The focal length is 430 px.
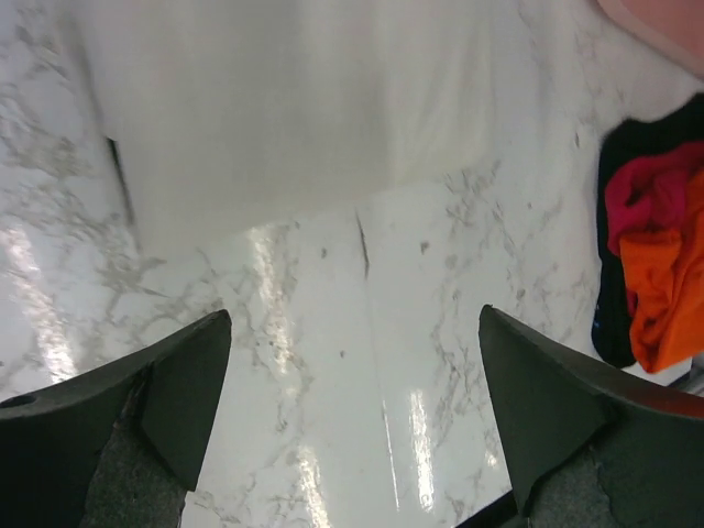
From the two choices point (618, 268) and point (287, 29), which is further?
point (618, 268)

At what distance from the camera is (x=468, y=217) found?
35.1 cm

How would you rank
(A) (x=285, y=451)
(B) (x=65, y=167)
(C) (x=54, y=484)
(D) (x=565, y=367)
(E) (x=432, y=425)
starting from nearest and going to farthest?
(C) (x=54, y=484), (D) (x=565, y=367), (B) (x=65, y=167), (A) (x=285, y=451), (E) (x=432, y=425)

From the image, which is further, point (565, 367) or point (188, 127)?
point (188, 127)

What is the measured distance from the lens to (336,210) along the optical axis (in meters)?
0.292

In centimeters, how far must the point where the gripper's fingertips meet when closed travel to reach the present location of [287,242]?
14.3

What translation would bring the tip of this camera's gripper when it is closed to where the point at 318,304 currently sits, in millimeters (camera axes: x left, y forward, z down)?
(26, 153, 8)

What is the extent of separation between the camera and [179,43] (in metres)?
0.227

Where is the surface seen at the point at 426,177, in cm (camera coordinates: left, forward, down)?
(-5.1, 32.3, -6.6)

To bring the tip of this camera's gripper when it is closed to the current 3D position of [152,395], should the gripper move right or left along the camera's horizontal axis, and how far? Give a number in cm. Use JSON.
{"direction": "left", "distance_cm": 4.2}

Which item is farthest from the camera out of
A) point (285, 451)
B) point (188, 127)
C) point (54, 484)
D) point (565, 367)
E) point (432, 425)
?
point (432, 425)

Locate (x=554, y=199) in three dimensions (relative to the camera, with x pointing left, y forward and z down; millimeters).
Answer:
(-182, 398, -61)

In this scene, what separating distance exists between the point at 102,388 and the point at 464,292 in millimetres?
319

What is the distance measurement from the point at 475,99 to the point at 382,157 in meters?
0.095

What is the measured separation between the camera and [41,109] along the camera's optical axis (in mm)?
205

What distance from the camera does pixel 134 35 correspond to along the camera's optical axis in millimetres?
217

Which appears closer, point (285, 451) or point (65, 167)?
point (65, 167)

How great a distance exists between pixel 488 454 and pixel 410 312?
7.91 inches

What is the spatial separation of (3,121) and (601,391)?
259 millimetres

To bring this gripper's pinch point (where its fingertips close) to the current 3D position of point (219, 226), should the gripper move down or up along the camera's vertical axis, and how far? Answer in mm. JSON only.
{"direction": "up", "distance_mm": 42}

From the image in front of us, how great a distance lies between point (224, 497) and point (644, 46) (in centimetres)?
54.0

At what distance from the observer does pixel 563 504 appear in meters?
0.089

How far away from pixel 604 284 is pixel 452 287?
21.3cm

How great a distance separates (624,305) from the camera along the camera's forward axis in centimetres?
45.7

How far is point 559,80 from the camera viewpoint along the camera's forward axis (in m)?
0.369

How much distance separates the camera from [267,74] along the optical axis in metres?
0.252

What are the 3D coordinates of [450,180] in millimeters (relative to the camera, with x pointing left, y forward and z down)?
(-71, 335, -66)
